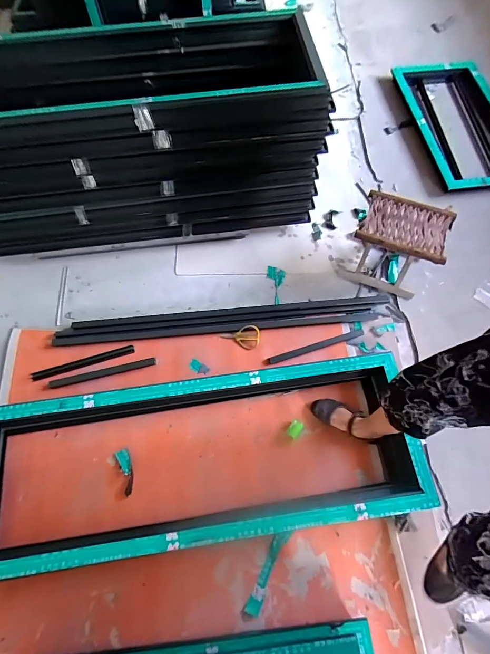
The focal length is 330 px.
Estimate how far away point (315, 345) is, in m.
1.285
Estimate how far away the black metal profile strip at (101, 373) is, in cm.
123.7
